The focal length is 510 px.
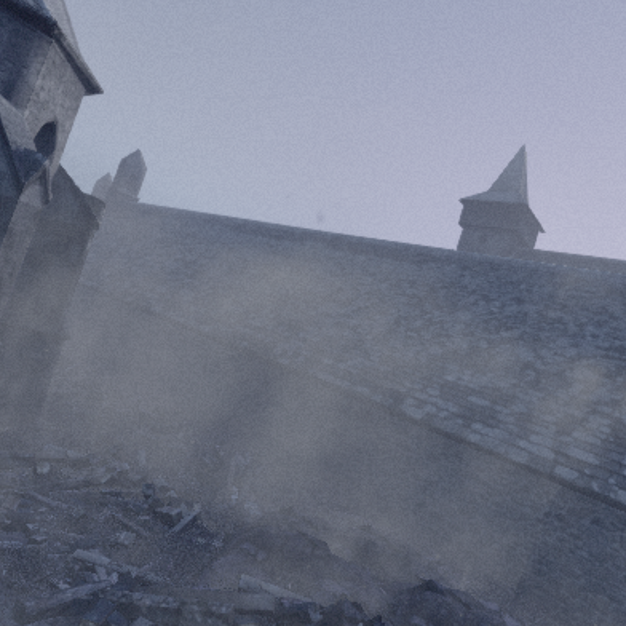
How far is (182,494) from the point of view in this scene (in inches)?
391

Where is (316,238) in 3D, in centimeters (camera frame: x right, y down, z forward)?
(22, -369, 2523)

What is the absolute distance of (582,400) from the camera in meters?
12.4

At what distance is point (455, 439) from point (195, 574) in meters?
7.05

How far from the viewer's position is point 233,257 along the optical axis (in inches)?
984

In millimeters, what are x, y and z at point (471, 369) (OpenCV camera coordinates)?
(4416, 1563, 14171)

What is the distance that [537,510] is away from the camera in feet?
36.1

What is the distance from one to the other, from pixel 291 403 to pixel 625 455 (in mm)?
8804

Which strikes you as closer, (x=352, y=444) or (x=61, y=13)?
(x=61, y=13)

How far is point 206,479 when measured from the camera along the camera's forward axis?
11.6 metres

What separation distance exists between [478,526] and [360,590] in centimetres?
462

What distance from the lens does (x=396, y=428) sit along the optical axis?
1344 cm

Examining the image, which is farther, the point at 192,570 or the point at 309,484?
the point at 309,484

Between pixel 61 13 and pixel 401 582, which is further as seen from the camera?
pixel 61 13

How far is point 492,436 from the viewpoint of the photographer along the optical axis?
39.3 feet

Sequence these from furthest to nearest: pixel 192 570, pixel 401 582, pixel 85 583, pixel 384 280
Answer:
pixel 384 280 → pixel 401 582 → pixel 192 570 → pixel 85 583

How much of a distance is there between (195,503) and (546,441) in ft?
25.4

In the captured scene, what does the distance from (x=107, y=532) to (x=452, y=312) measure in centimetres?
1232

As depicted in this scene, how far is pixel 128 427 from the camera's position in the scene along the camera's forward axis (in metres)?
13.9

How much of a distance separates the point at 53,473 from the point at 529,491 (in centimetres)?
960

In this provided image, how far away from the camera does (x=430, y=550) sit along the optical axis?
1213 centimetres

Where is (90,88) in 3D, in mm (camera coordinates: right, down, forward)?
(-4756, -4804, 10845)

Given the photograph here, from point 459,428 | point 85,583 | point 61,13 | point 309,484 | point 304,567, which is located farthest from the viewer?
point 309,484
